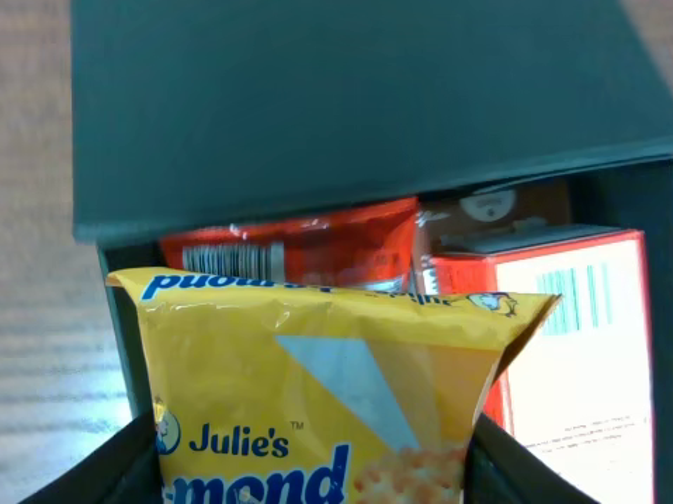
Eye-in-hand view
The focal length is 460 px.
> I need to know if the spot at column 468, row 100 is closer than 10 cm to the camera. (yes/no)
no
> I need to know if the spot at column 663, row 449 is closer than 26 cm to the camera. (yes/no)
yes
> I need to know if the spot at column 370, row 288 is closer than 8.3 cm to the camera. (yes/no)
no
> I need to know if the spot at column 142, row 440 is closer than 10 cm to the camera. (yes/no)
yes
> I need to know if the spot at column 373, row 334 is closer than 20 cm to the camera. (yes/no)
yes
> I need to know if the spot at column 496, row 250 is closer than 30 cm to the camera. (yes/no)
yes
